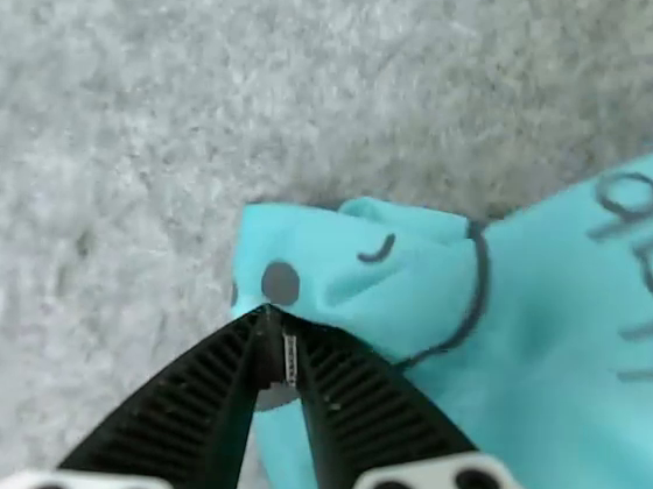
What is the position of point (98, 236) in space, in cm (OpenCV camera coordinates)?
(-6.0, -0.2, 13.6)

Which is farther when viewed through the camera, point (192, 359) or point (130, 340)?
point (130, 340)

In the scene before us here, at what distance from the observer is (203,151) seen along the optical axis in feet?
0.436

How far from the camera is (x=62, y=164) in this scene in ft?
0.430

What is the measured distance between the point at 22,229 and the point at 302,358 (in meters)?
0.082

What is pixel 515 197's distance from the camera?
13.9 centimetres

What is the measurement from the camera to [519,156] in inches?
5.39

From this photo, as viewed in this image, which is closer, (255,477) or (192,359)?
(192,359)

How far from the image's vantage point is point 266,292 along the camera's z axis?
12.7cm

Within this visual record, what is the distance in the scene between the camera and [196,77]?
127 mm

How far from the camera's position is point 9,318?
14.0 cm

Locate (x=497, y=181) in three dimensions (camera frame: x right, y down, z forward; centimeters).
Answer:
(4.4, -1.6, 13.8)

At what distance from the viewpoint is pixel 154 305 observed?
14.2cm

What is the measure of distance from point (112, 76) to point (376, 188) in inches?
2.77

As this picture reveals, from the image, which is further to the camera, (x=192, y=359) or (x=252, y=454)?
(x=252, y=454)

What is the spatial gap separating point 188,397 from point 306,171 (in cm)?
6.3

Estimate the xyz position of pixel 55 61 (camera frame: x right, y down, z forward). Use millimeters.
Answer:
(-65, -44, 124)

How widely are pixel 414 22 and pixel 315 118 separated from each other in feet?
0.107

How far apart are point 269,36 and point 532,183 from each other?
75 mm

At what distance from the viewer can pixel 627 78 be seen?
13.4 centimetres
